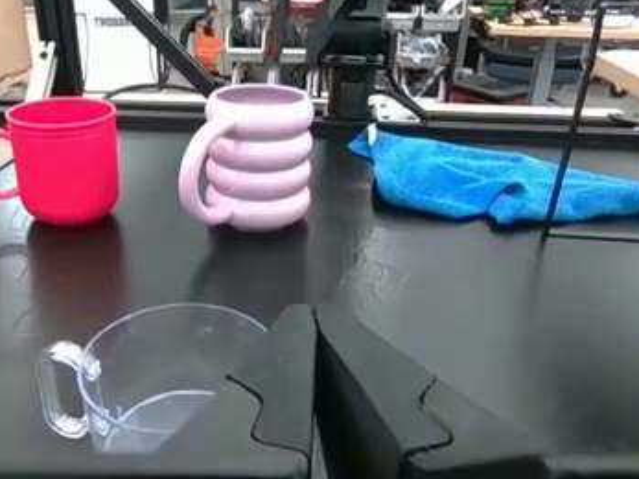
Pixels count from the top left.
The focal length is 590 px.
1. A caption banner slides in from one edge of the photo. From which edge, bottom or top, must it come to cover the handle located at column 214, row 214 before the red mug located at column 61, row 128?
bottom
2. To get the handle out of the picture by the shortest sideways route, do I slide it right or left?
left
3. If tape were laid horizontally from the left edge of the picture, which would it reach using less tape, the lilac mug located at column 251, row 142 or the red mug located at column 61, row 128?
the red mug
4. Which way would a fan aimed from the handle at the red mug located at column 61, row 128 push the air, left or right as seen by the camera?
left
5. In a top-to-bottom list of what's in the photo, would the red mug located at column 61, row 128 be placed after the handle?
no
